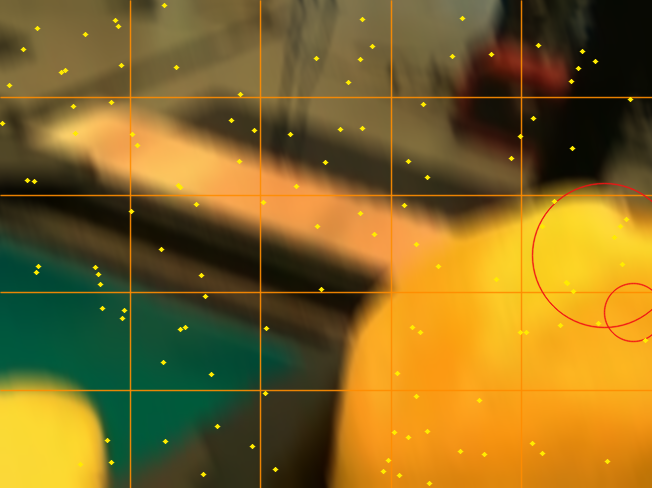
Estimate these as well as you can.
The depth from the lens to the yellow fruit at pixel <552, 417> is 6.7 cm.
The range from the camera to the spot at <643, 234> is 7.4 cm.
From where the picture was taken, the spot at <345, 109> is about 305.7 cm away.
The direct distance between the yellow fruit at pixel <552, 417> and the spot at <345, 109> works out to 303.9 cm.
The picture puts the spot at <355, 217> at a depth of 39.6 cm.
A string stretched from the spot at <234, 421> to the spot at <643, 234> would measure 4.5 cm.
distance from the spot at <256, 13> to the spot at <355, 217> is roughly 362.5 cm
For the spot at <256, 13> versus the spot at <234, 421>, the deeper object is the spot at <256, 13>.
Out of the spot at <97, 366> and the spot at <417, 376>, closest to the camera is the spot at <417, 376>.
